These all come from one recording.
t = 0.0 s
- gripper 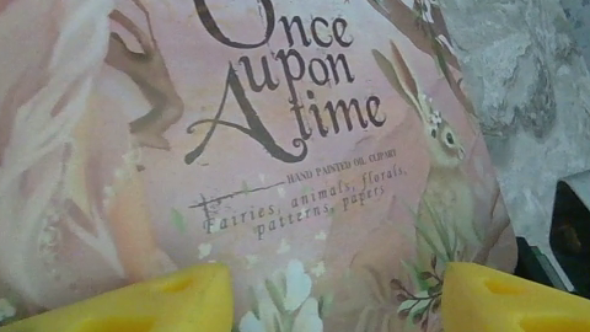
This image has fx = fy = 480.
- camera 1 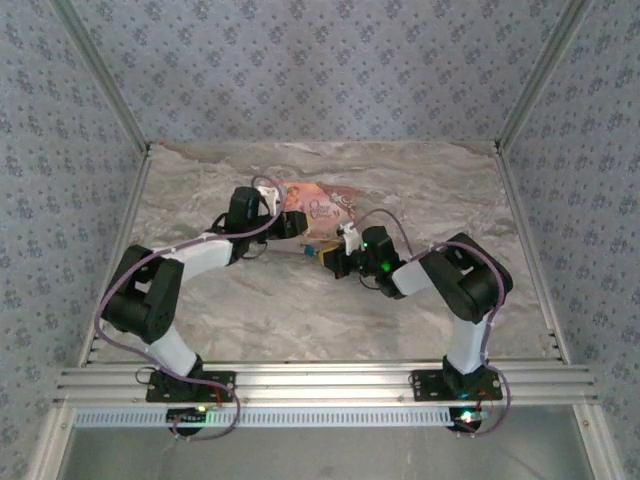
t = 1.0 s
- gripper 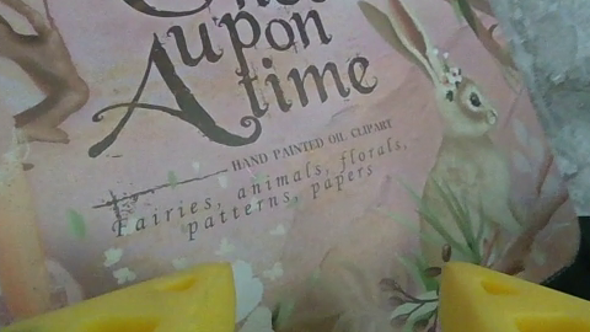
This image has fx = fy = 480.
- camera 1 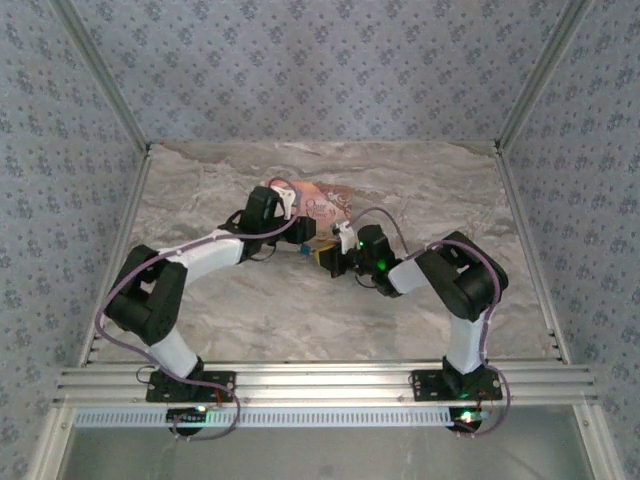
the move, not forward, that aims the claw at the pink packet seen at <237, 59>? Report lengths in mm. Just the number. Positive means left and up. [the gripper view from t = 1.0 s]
(21, 33)

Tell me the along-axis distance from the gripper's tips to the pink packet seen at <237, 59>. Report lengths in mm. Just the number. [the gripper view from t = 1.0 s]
35

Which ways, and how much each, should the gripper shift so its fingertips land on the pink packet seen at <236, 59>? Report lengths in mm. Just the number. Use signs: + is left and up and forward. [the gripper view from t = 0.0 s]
(23, 30, 43)

